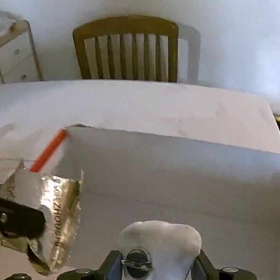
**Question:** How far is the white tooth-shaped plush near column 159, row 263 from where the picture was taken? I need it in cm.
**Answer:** 12.1 cm

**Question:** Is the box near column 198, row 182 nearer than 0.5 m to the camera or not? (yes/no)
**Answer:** yes

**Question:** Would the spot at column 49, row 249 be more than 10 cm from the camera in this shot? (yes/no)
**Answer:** yes

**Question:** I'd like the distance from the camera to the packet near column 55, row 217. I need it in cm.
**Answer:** 17.2 cm

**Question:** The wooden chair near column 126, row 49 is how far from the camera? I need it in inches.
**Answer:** 47.2 in

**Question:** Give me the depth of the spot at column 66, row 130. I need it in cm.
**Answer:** 33.1 cm

